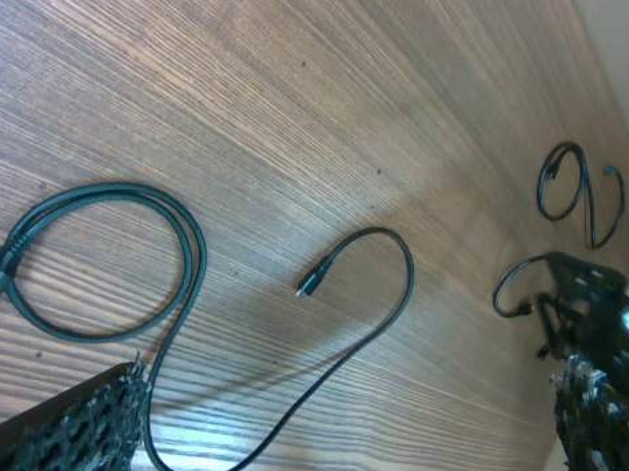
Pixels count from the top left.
Do you think pixel [347, 406] or pixel [170, 274] is closer to the camera?
Answer: Pixel [170, 274].
Quick one: depth of pixel [305, 54]? In centimeters, please.
Answer: Pixel [305, 54] sits about 34.1 centimeters away.
What's the range from the camera to pixel [513, 39]? In centimeters, please.
Answer: It's 46.5 centimeters away.
Any idea how far pixel [314, 251] is from pixel [305, 54]? In centimeters, please.
Answer: Approximately 16.4 centimeters.
Is pixel [183, 291] nearer to the camera than pixel [314, 251], or the other way round?
Answer: Pixel [183, 291], I think.
camera to pixel [259, 279] distance pls
In centimeters, please.
Answer: 36.8 centimeters or so.
